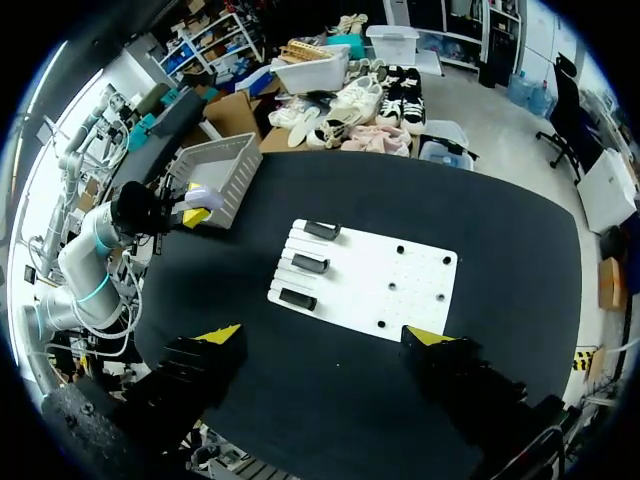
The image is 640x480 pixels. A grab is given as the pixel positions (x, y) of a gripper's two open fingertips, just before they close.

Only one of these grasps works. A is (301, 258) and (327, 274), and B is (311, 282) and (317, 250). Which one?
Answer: B

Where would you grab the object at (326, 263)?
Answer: [[310, 278], [317, 255]]

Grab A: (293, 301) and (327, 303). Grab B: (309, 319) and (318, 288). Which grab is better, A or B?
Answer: B

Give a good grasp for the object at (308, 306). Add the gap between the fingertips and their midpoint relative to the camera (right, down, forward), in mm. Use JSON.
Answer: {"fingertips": [[298, 311], [305, 288]], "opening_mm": 41, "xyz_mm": [-36, 80, 337]}

